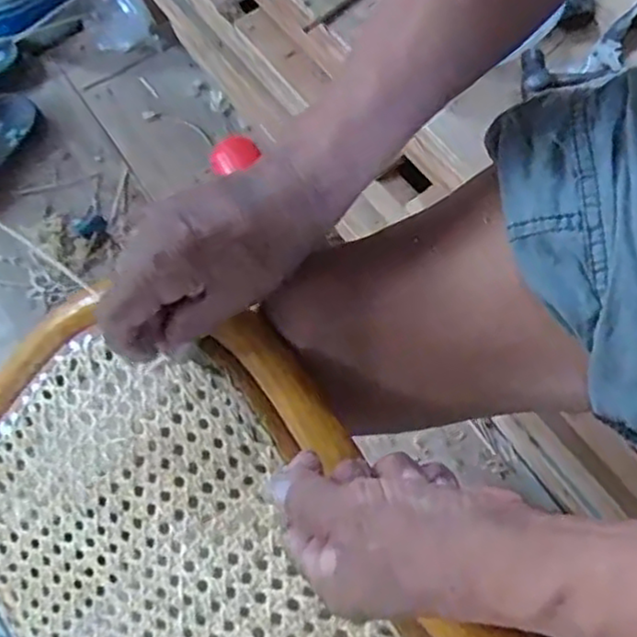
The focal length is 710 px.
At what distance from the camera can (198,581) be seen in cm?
40.1

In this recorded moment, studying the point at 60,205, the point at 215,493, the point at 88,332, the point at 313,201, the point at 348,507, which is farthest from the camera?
the point at 60,205

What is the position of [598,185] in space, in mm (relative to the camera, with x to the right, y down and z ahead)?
(136, -65, 325)

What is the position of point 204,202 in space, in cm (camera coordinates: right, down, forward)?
(-5.3, -5.6, 34.7)

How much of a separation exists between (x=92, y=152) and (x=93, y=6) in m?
0.196

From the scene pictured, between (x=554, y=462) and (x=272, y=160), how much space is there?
1.141 ft

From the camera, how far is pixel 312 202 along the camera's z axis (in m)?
0.341

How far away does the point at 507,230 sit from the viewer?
0.343 meters

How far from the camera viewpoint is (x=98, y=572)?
0.439 m

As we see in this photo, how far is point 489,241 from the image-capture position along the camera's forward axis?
352 millimetres

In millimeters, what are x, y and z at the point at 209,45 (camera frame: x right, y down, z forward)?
(-109, -281, 730)

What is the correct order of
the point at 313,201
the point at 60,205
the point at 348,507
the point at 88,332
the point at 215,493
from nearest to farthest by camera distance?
1. the point at 348,507
2. the point at 313,201
3. the point at 215,493
4. the point at 88,332
5. the point at 60,205

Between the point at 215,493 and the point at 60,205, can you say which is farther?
the point at 60,205

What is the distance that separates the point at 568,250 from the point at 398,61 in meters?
0.121

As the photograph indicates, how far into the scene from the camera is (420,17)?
1.032 ft

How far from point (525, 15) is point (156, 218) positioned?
198 millimetres

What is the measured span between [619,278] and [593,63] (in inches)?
9.21

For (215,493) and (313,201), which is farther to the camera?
(215,493)

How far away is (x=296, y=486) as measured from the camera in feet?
1.065

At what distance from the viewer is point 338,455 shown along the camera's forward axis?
1.187 ft

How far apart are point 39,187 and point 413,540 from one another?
27.93 inches

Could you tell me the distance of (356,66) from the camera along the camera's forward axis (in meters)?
0.336

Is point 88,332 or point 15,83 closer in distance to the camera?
point 88,332
